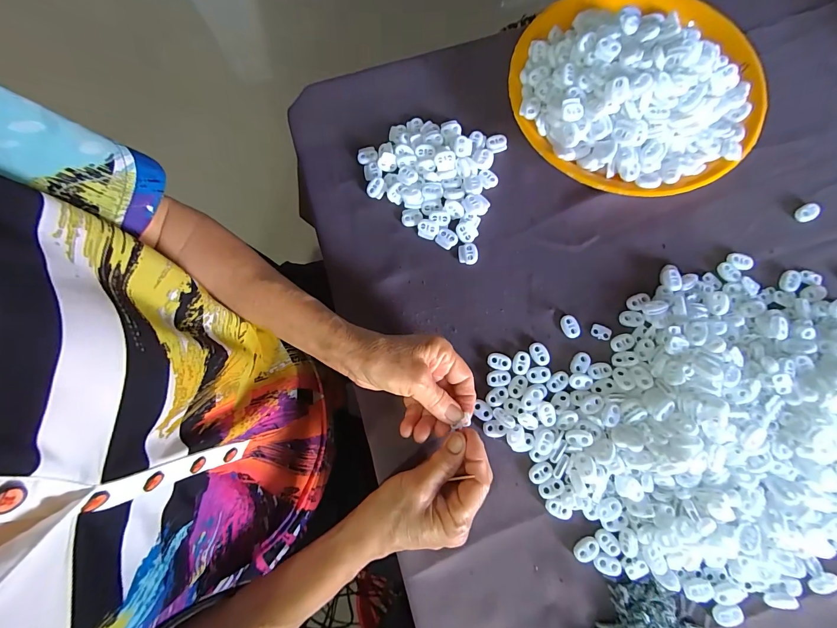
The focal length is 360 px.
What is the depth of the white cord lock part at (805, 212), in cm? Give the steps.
Edge pixels: (795, 220), (819, 205)
Real size ≈ 2.9 cm
Apparent size = sqrt((819 - 795)^2 + (220 - 205)^2) = 28 px
Distance from the camera = focal length * real size / apparent size = 360 * 2.9 / 28 = 37.3 cm
